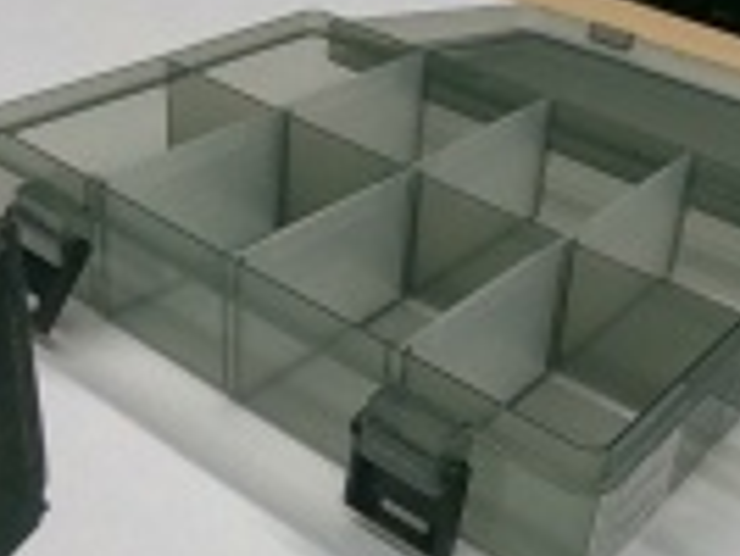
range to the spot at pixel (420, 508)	25.1 centimeters
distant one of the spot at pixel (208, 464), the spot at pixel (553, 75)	The spot at pixel (553, 75)
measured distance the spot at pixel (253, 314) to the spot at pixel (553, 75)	21.5 centimeters
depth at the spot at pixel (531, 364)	29.7 centimeters
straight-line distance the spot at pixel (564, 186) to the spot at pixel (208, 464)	14.6 centimeters
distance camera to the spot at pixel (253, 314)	27.2 centimeters
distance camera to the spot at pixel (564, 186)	36.6 centimeters
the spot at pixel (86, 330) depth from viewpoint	31.8 centimeters
